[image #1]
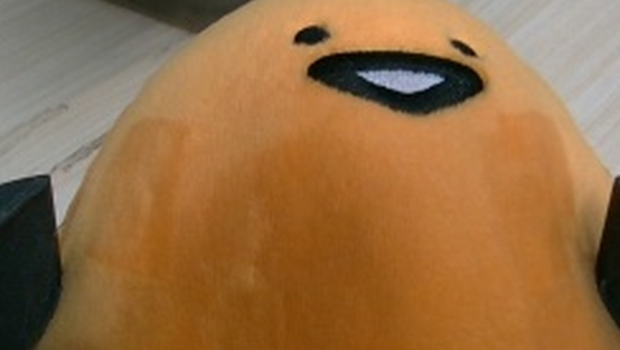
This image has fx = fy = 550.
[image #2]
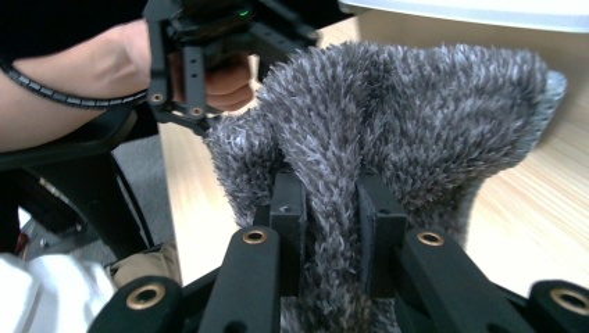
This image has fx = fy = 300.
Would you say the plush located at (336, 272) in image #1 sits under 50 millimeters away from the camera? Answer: nope
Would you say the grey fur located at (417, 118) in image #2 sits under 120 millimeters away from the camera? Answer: yep
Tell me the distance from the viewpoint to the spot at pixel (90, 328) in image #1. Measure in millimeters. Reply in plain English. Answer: I'd say 90 millimeters.
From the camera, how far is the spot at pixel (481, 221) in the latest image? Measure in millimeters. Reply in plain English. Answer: Close to 241 millimeters.
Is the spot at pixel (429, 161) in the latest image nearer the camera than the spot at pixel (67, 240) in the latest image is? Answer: yep
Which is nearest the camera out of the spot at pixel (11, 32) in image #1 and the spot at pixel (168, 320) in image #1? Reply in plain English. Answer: The closer one is the spot at pixel (168, 320) in image #1.
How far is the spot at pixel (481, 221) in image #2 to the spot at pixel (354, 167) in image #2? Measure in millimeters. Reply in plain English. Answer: Roughly 212 millimeters in a straight line.
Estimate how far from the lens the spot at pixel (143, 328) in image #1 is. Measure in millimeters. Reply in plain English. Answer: 90 millimeters from the camera.
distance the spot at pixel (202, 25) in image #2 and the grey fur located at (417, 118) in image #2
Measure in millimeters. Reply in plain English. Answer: Approximately 151 millimeters.
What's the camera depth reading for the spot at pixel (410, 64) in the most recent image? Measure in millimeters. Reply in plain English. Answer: It's about 82 millimeters away.
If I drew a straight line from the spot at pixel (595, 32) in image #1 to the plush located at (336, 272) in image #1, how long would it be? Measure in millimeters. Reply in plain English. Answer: approx 221 millimeters
